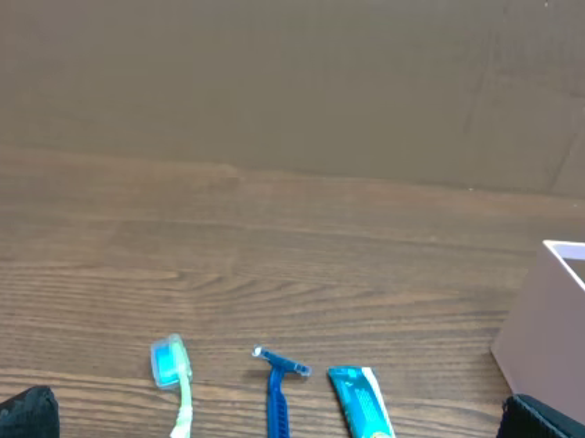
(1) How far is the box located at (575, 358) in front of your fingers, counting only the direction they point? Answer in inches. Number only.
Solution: 5.3
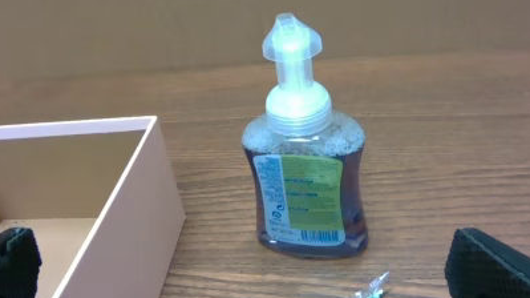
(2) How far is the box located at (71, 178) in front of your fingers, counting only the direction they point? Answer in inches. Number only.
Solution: 9.3
